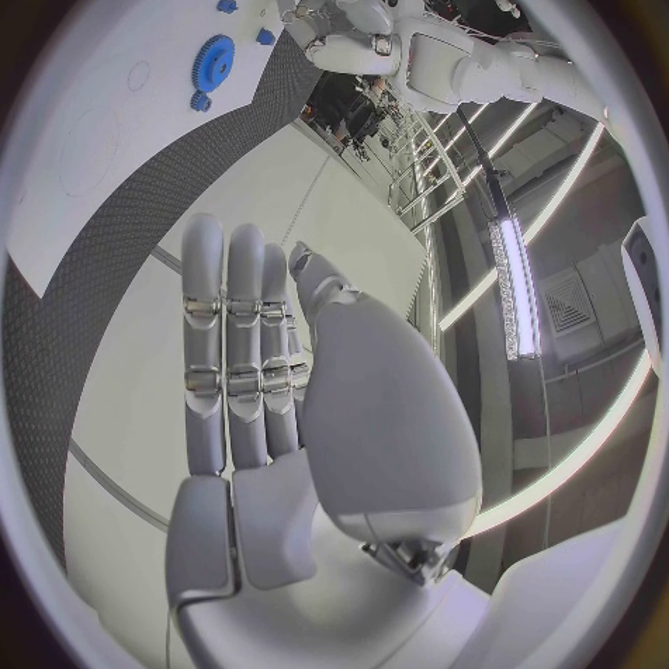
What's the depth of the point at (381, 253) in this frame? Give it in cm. 127.0 cm
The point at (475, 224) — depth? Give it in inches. 92.3 in
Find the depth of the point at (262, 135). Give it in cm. 37.6 cm
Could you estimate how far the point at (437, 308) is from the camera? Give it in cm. 211.3 cm
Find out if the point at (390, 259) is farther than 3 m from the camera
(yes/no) no
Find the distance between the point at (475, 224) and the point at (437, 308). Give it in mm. 1538 mm
